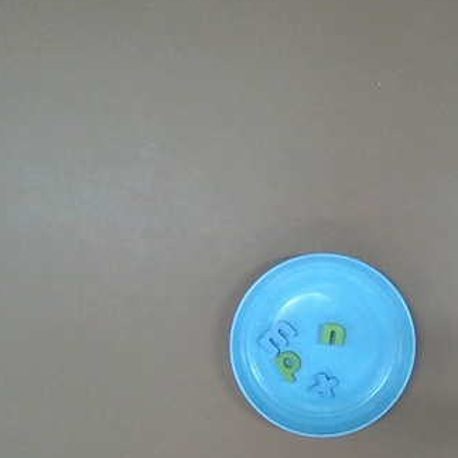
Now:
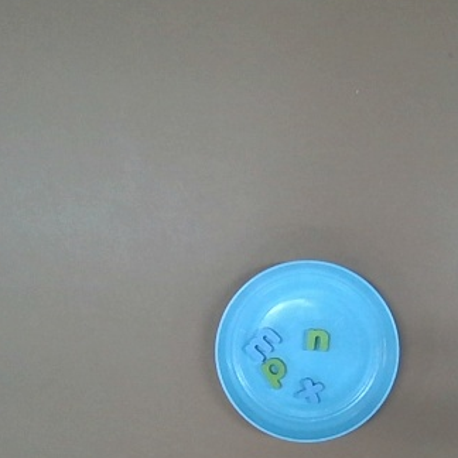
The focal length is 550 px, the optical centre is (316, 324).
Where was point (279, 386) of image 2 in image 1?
[292, 380]
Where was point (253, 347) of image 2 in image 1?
[268, 340]
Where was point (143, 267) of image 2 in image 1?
[159, 257]
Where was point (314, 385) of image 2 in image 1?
[328, 379]
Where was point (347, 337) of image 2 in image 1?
[362, 332]
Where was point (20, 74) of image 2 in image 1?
[39, 57]
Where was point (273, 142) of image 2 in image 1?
[293, 132]
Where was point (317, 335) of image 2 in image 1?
[332, 330]
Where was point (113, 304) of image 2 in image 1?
[128, 293]
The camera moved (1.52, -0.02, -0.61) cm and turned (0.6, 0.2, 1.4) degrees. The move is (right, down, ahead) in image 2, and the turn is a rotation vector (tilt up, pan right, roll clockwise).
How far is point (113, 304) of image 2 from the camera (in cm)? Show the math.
In image 1: (128, 293)
Lens distortion: small
Without the rotation = (128, 293) rotated by (-0.6, -0.2, -1.4) degrees = (125, 303)
Disparity in x = 125 − 113 = 12 px
Pixels from centre = 125 − 316 = -191 px
Depth = (focal length × move right − pixels from centre × move ahead) / disparity = (550 × 1.52 − (-191) × (-0.61)) / 12 = (836 − 116.51) / 12 = 719.49 / 12 = 60.0 cm
